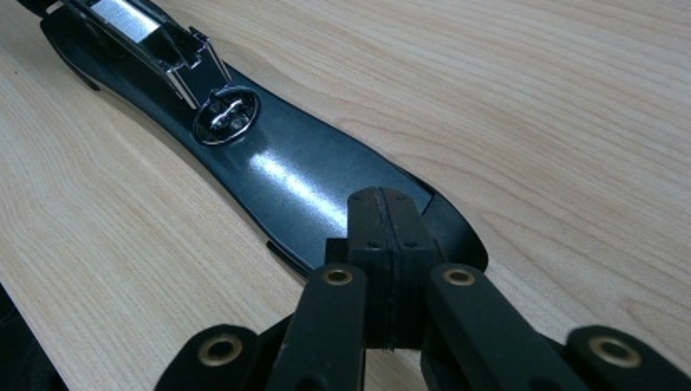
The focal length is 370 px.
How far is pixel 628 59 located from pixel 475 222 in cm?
10.1

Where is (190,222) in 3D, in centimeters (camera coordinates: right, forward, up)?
(-6.0, 14.2, -1.0)

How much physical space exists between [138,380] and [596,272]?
0.497 ft

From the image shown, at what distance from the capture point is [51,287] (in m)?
0.137

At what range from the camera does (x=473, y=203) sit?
0.429ft

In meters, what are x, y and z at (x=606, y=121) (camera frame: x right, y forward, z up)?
(0.100, 0.139, 0.028)

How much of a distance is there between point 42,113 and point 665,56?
0.932ft

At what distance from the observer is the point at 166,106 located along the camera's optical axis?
0.147 meters

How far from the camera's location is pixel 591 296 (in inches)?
4.42

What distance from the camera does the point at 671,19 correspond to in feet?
0.516

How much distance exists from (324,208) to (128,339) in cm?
8.1

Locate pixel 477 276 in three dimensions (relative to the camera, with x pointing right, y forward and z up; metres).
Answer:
(0.025, 0.068, -0.015)

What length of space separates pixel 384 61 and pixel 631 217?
11.4 centimetres

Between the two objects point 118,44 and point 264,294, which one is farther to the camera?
point 118,44

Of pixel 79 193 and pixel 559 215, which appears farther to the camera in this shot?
pixel 79 193

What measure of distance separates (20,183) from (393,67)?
17.4cm

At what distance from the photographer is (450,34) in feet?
0.556

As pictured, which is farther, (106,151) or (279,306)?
(106,151)

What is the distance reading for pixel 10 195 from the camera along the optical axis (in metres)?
0.159

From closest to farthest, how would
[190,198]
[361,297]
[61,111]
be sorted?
[361,297] → [190,198] → [61,111]

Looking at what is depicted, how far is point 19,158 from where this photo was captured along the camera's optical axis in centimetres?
16.8

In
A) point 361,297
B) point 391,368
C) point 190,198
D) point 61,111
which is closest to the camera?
point 361,297

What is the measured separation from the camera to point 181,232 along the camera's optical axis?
0.140m
